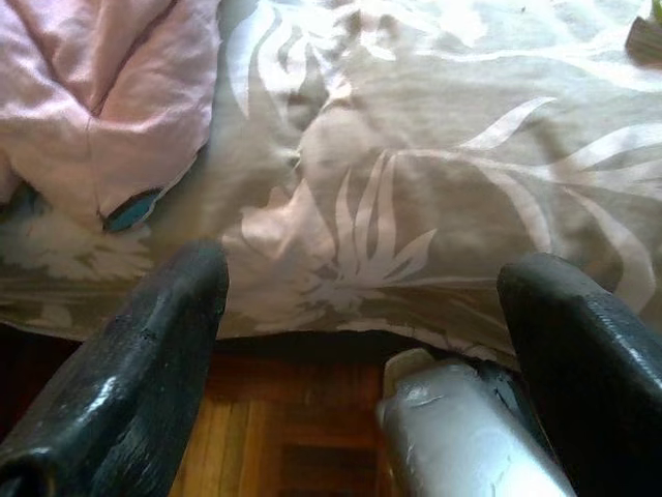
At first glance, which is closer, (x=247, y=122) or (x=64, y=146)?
(x=64, y=146)

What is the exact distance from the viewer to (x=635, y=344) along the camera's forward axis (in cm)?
6.2

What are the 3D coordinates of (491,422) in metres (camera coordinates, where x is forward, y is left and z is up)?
(0.213, -0.083, -0.090)

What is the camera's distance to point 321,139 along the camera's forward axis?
238mm

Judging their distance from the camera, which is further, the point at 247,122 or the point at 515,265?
the point at 247,122

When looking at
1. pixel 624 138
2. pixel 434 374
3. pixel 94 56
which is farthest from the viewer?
pixel 434 374

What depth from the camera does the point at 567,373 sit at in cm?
7.3

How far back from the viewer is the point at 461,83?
240mm

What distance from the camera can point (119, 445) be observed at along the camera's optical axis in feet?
0.178

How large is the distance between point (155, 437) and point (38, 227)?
229 mm

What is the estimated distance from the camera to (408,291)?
0.308 m

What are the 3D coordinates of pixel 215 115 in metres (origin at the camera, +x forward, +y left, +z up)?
(0.233, 0.064, 0.074)

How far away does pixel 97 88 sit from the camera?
0.197 m

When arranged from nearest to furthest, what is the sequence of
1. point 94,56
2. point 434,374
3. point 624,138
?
point 94,56 < point 624,138 < point 434,374

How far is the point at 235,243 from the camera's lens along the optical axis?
0.243m

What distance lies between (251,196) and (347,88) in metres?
0.085

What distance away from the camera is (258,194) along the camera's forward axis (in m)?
0.238

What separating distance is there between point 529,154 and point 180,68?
0.189 metres

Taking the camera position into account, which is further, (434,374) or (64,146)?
(434,374)

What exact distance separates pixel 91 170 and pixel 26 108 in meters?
0.037

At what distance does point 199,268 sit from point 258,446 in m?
0.569

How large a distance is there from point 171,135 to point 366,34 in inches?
5.33

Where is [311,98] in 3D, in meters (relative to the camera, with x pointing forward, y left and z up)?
(0.245, 0.011, 0.087)
